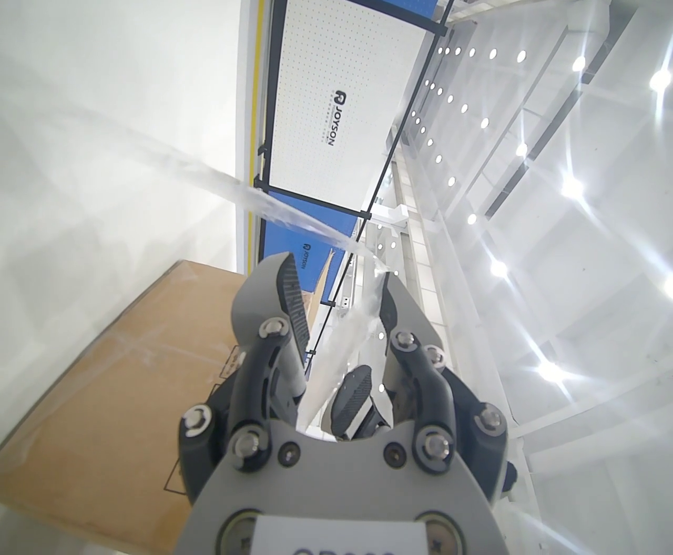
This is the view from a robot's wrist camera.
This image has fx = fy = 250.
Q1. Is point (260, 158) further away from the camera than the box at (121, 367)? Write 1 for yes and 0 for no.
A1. 1

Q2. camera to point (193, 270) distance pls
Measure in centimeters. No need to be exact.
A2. Roughly 26 centimeters

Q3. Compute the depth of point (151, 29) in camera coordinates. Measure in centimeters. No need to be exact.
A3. Roughly 16 centimeters

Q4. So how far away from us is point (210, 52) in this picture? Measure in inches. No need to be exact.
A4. Roughly 9 inches

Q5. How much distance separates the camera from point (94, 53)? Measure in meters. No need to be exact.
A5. Roughly 0.13 meters

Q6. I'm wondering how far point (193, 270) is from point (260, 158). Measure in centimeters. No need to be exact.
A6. Roughly 247 centimeters

